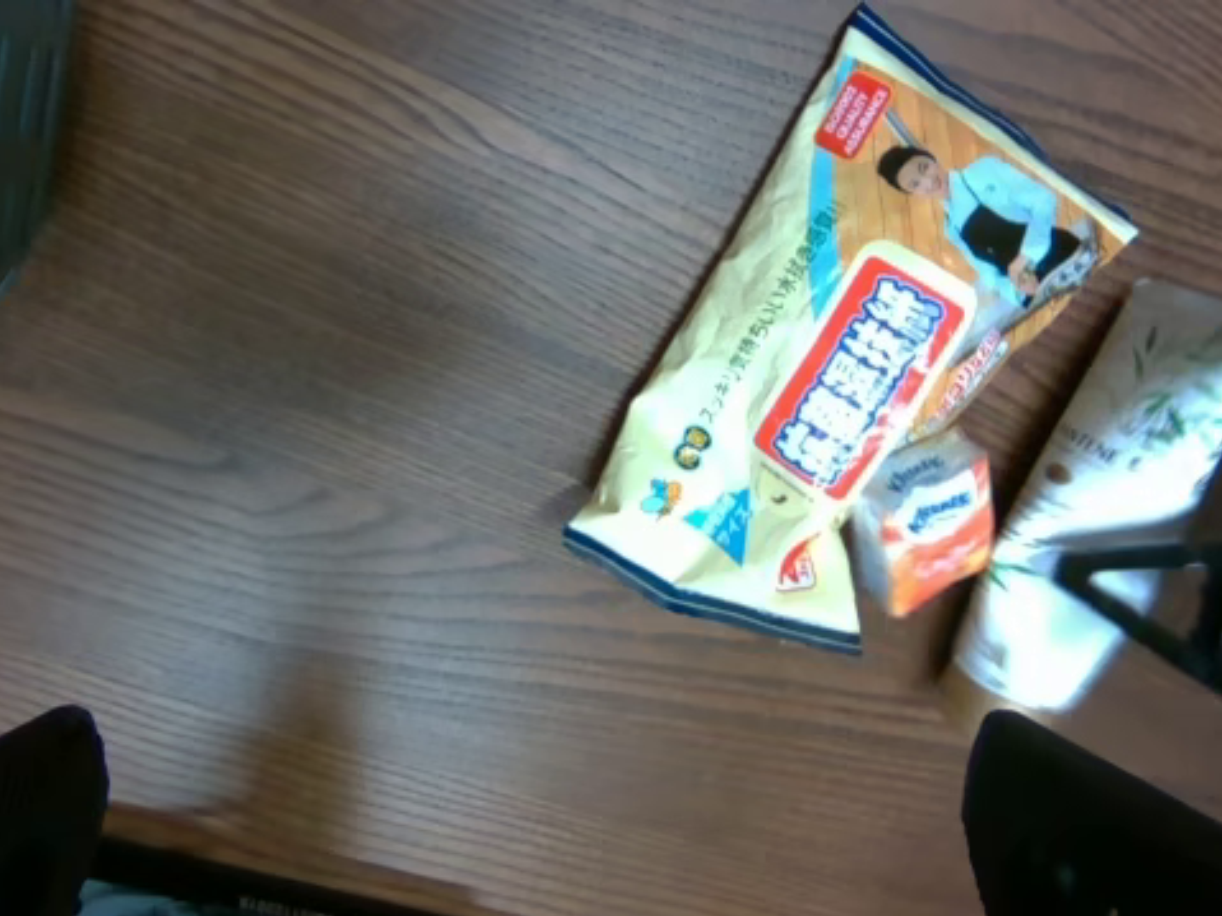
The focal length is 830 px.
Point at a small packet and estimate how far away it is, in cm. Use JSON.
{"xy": [924, 519], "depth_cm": 34.3}
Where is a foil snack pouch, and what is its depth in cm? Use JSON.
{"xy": [919, 243], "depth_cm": 32.1}
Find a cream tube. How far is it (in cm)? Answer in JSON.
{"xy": [1192, 353], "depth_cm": 34.3}
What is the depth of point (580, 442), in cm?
35.0
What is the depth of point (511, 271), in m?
0.324
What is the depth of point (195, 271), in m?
0.312
